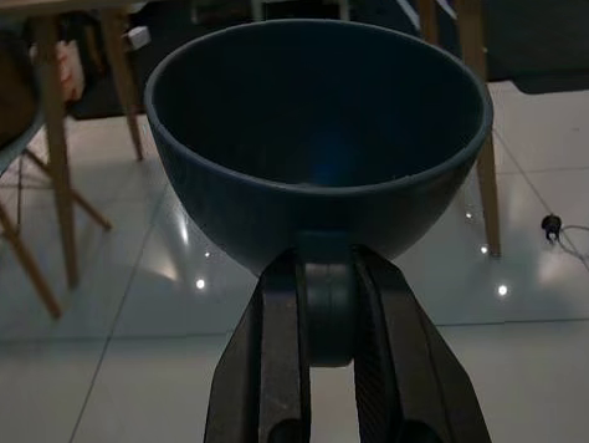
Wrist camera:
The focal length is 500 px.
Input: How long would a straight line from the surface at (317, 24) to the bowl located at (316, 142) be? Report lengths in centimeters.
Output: 3.7
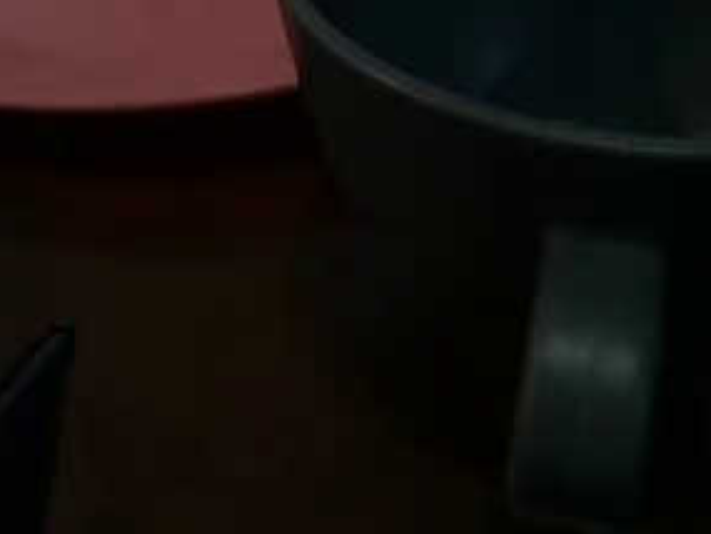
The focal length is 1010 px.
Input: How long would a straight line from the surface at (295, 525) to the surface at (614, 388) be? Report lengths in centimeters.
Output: 6.2
